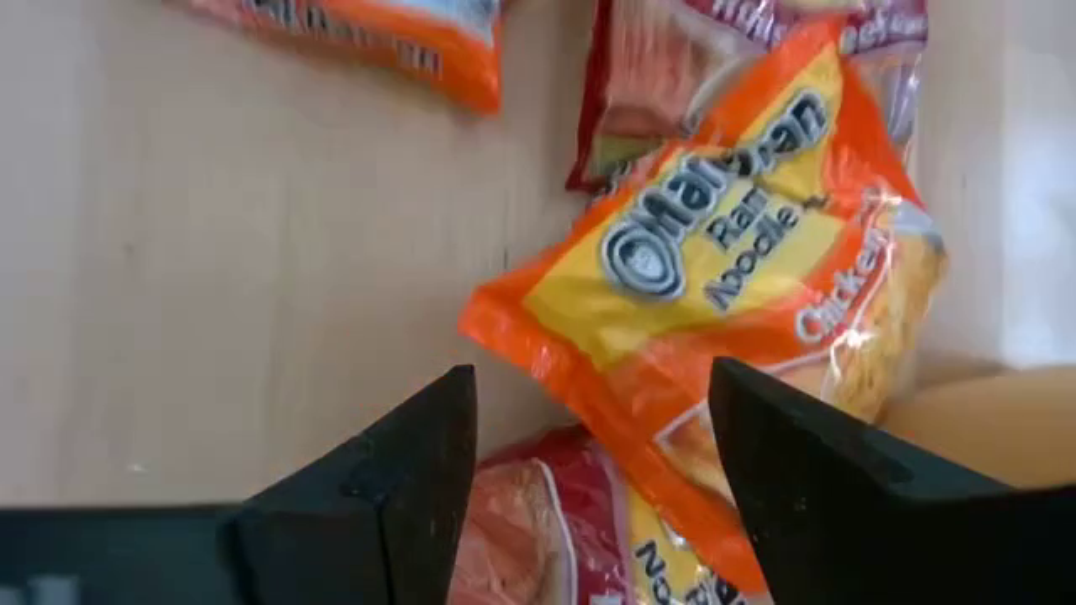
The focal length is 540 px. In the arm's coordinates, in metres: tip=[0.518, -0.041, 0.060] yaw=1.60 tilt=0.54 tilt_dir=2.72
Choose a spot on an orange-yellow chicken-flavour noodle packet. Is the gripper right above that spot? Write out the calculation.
Orange-yellow chicken-flavour noodle packet: pixel (757, 252)
Going straight down, the gripper lands at: (550, 390)
Error right in the image ~ 0.054 m
Error up in the image ~ 0.036 m
Image right, in the arm's axes = (cos(yaw), sin(yaw)) = (cos(1.60), sin(1.60)) = (-0.029, 1.000)
Image up, in the arm's axes = (-sin(yaw), cos(yaw)) = (-1.000, -0.029)
Move = error right * image right + error up * image up = 0.054 * (-0.029, 1.000) + 0.036 * (-1.000, -0.029) = (-0.038, 0.053) m
Goal = tip + move = (0.518, -0.041) + (-0.038, 0.053) = (0.480, 0.012) m
Distance to move = sqrt((-0.038)**2 + 0.053**2) = 0.065 m
Lined up (within 0.02 m)? 0.065 >= 0.02, so no
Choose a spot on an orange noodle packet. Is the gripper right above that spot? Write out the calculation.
Orange noodle packet: pixel (431, 39)
Going straight down, the gripper lands at: (550, 390)
Error right in the image ~ -0.032 m
Error up in the image ~ 0.095 m
Image right, in the arm's axes = (cos(yaw), sin(yaw)) = (cos(1.60), sin(1.60)) = (-0.029, 1.000)
Image up, in the arm's axes = (-sin(yaw), cos(yaw)) = (-1.000, -0.029)
Move = error right * image right + error up * image up = -0.032 * (-0.029, 1.000) + 0.095 * (-1.000, -0.029) = (-0.094, -0.035) m
Goal = tip + move = (0.518, -0.041) + (-0.094, -0.035) = (0.424, -0.076) m
Distance to move = sqrt((-0.094)**2 + (-0.035)**2) = 0.100 m
Lined up (within 0.02 m)? 0.100 >= 0.02, so no
